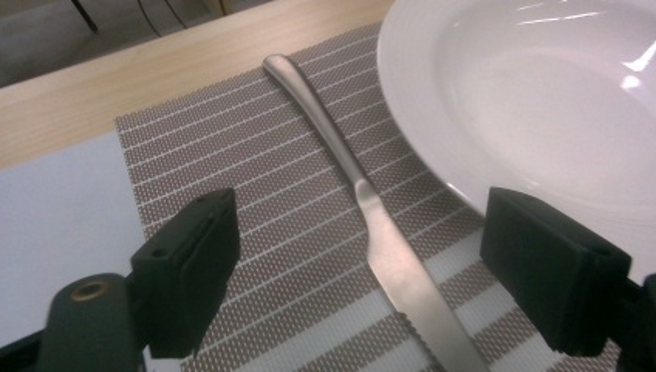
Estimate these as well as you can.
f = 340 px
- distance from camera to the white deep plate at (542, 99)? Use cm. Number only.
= 18.3
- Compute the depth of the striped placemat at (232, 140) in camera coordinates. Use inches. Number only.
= 7.1
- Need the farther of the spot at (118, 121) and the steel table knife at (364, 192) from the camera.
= spot at (118, 121)
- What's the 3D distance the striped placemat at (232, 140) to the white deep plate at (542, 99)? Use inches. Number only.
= 6.7
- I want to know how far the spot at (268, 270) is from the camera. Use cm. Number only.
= 14.3
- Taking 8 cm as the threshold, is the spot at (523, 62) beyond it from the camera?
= yes
